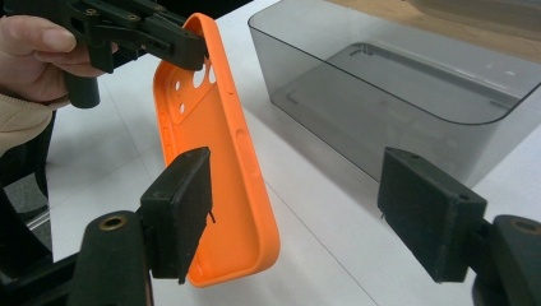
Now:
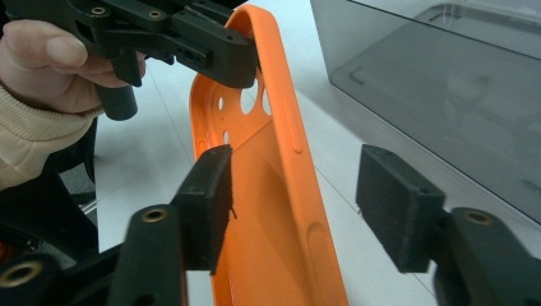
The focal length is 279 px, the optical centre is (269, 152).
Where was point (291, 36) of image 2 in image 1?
[241, 59]
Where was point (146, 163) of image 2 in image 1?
[102, 169]
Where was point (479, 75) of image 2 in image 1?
[362, 100]
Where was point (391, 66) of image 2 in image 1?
[312, 91]
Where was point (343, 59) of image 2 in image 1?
[280, 82]
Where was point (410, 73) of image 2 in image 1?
[324, 96]
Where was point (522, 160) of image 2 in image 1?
hidden
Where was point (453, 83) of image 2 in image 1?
[350, 105]
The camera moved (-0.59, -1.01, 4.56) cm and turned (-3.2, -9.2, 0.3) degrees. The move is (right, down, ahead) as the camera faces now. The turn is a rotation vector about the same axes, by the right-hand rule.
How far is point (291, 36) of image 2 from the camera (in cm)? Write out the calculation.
Match in image 1: (241, 59)
Lens distortion: small
Corrected for the turn = (241, 59) rotated by (3.2, 9.2, -0.3) degrees = (285, 42)
Parallax in x = 285 - 291 = -6 px, too small to triangulate
Estimated depth: about 36.1 cm
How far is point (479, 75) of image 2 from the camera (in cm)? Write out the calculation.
Match in image 1: (362, 100)
Lens distortion: small
Corrected for the turn = (362, 100) rotated by (3.2, 9.2, -0.3) degrees = (416, 79)
Parallax in x = 416 - 479 = -63 px
Pixels from centre = 416 - 269 = 147 px
Depth = (focal length * move right - pixels from centre * move ahead) / parallax = (279 * (-0.59) - 147 * 4.56) / (-63) = (-164.61 - 670.32) / (-63) = -834.93 / (-63) = 13.3 cm
